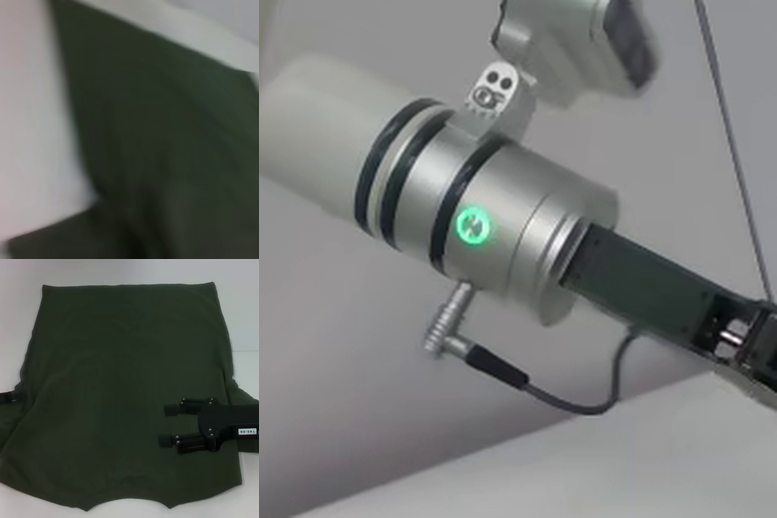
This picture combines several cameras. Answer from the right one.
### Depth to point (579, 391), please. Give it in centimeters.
roughly 86.2 cm

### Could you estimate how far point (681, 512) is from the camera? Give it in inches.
roughly 26.4 in

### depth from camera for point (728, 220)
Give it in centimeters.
roughly 84.3 cm

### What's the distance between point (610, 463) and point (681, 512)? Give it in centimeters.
roughly 9.1 cm

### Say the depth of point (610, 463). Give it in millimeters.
roughly 754 mm

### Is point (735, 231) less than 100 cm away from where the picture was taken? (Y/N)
Y

